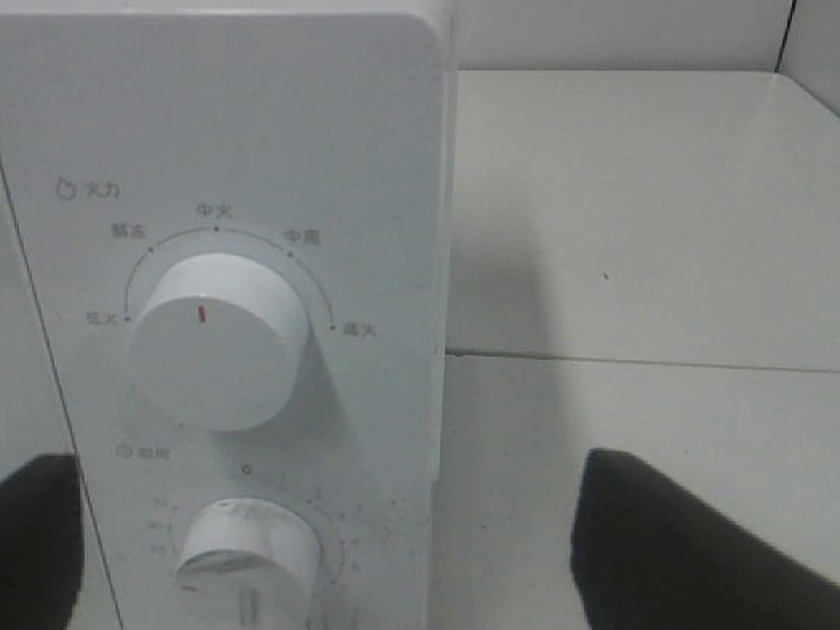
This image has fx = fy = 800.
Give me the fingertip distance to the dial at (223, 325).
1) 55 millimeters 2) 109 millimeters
1) 55 millimeters
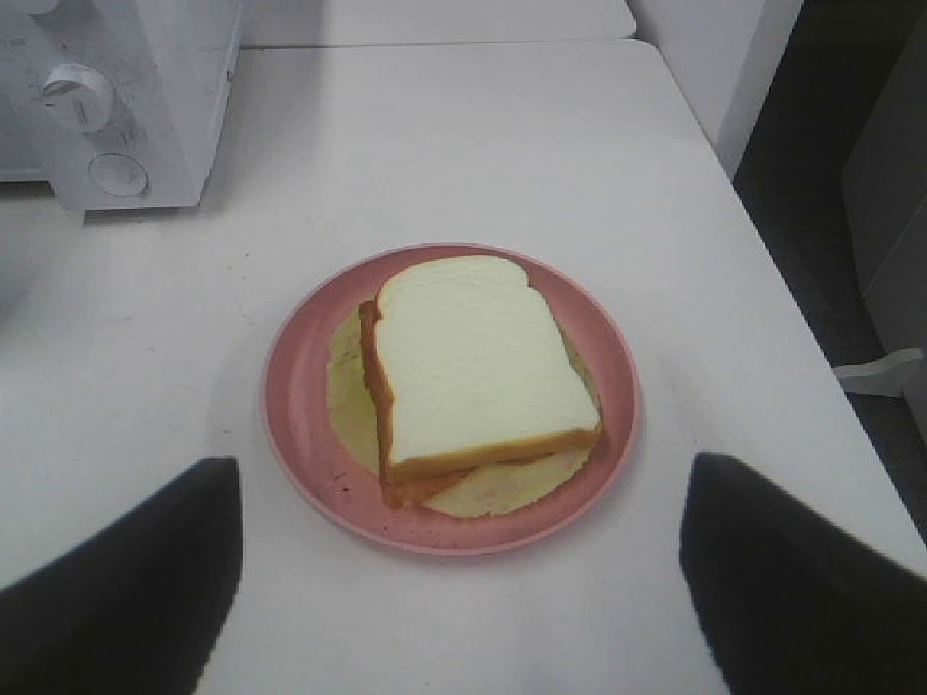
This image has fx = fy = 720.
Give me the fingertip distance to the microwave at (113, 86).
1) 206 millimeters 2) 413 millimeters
2) 413 millimeters
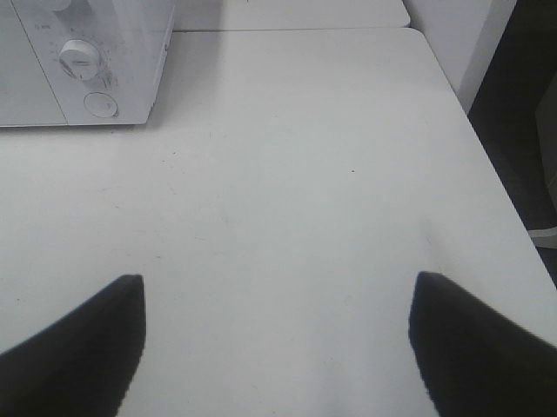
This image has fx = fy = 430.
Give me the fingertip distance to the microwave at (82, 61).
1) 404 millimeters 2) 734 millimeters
1) 404 millimeters
